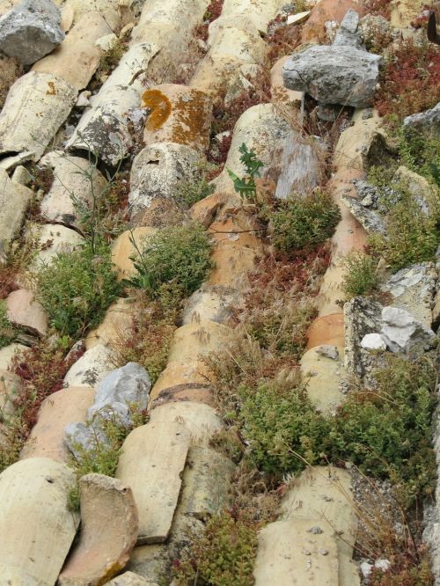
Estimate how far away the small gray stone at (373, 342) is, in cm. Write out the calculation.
Opposite edges: (360, 344), (386, 344)
Real span ≈ 20.3 cm
Span in the image = 386 − 360 = 26 px
Focal length ≈ 810 px
Depth = focal length × real span ÷ span in the image = 810 × 20.3 ÷ 26 = 632.4 cm
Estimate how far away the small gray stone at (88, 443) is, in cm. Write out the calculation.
Opposite edges: (66, 445), (103, 429)
Real span ≈ 31.4 cm
Span in the image = √((103 − 66)² + (445 − 429)²) = 40 px
Depth = focal length × real span ÷ span in the image = 810 × 31.4 ÷ 40 = 635.9 cm
